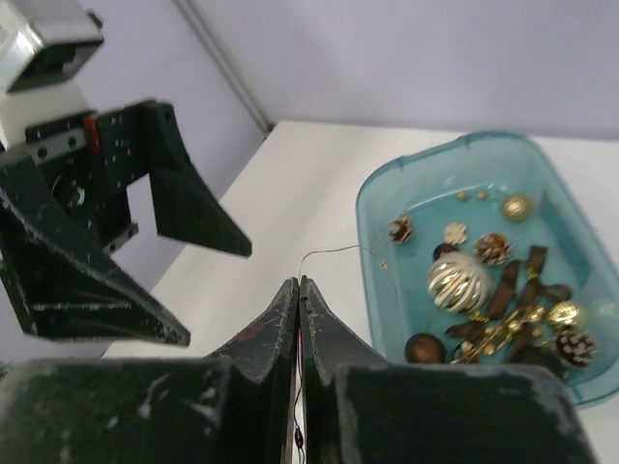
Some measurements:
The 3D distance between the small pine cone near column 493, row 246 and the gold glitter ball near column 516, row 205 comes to 3.0 inches.
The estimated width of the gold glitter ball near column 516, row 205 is 1.5 inches.
